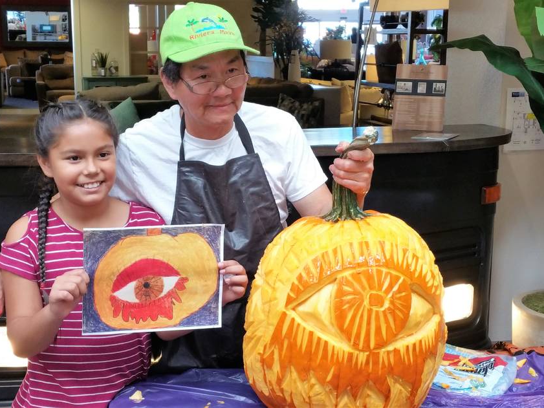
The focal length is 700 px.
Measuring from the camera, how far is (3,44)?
55.8 ft

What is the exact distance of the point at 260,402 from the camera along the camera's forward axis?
1.46 m

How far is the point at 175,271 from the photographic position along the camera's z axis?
1353 millimetres

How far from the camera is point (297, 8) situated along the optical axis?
1031cm

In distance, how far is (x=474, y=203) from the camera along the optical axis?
117 inches

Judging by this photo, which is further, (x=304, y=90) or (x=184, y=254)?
(x=304, y=90)

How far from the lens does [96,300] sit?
132 cm

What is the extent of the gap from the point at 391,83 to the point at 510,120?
460 cm

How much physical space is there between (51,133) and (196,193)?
0.36 metres

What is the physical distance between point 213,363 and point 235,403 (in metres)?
0.22

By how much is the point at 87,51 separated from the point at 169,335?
1101 centimetres

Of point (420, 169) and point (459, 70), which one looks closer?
point (420, 169)

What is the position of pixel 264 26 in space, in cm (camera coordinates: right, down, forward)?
(-11, -260, 1030)

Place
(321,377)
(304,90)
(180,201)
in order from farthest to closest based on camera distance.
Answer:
(304,90)
(180,201)
(321,377)

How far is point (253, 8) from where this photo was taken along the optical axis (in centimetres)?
1032

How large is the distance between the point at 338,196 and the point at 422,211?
4.99 ft

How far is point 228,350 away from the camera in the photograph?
1659 mm

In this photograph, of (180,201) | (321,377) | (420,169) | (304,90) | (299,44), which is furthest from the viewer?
(299,44)

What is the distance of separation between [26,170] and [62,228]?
3.24 feet

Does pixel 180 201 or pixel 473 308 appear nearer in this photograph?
pixel 180 201

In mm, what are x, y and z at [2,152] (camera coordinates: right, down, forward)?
(-886, -168, 2288)

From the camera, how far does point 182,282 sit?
4.45 feet

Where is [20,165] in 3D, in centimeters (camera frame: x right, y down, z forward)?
(-83, -13, 230)
